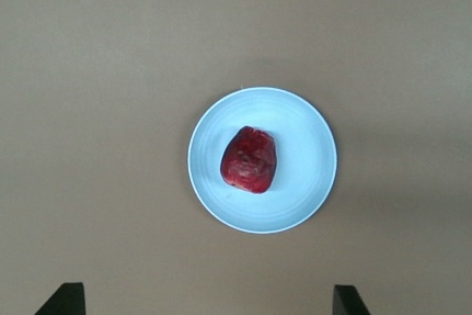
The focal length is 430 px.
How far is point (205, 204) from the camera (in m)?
0.583
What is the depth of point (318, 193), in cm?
57.5
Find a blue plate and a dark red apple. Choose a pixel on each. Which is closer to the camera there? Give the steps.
Blue plate: pixel (306, 150), depth ≈ 57.9 cm
Dark red apple: pixel (248, 166), depth ≈ 50.8 cm
Compare the depths: 50.8 < 57.9
Answer: dark red apple
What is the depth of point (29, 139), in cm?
60.9
